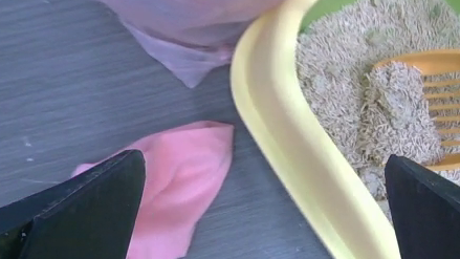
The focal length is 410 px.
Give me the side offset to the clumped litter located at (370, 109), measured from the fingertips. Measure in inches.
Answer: right 3.8 inches
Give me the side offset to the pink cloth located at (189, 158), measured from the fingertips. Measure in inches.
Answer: left 2.8 inches
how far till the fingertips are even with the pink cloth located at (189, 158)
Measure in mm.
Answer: about 124 millimeters
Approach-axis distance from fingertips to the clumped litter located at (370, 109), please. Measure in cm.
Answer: about 17.2 centimeters
